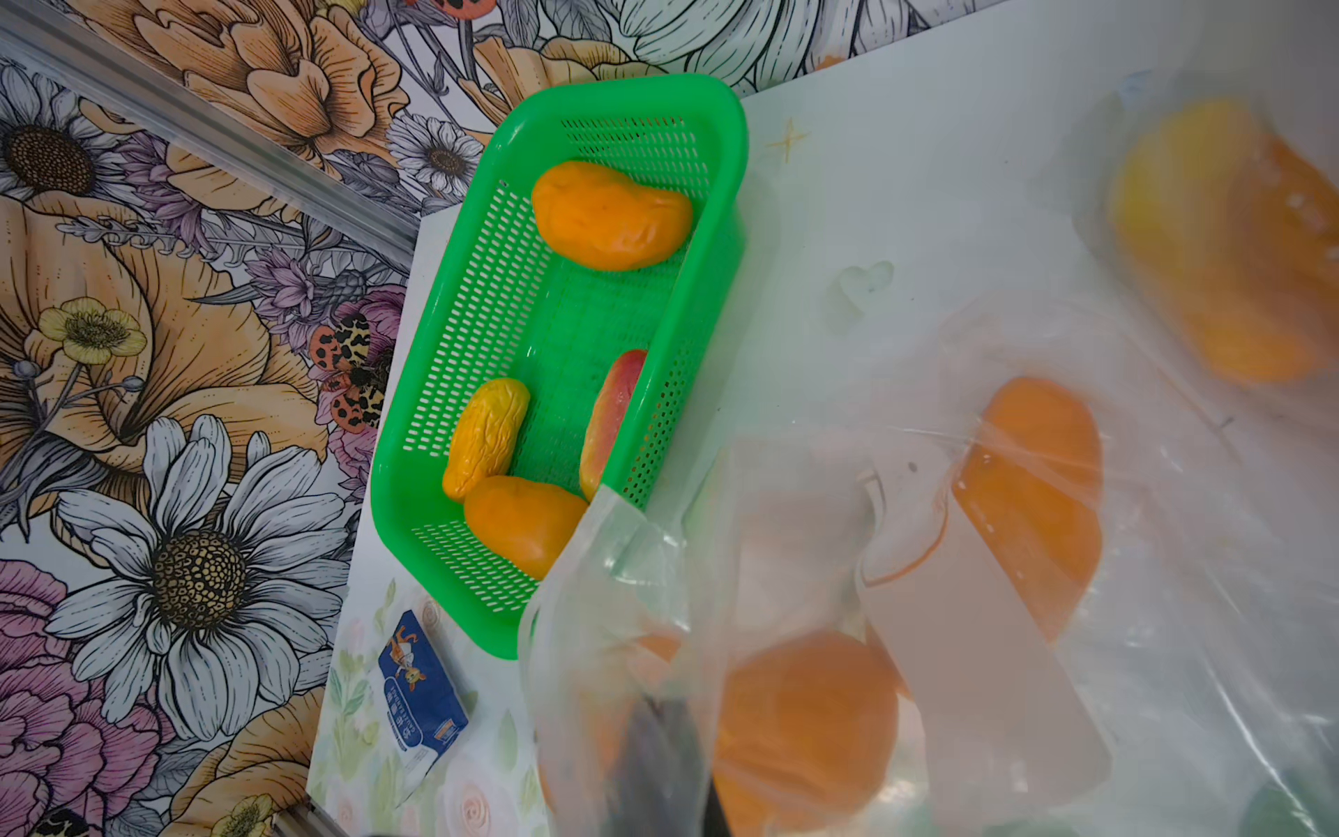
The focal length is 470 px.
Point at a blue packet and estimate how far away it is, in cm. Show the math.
Position in the image: (425, 713)
Endpoints: (384, 708), (455, 691)
Apparent size = sqrt((455 - 384)^2 + (708 - 691)^2) = 73 px
True size: about 7.0 cm
Depth = focal length * true size / apparent size = 470 * 7.0 / 73 = 45.1 cm
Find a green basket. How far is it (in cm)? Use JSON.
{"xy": [527, 318], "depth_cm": 46.4}
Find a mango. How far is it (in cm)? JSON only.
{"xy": [616, 224], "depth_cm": 36.4}
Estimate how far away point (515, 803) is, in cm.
38.3
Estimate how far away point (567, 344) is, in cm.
44.3
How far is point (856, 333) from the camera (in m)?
0.31
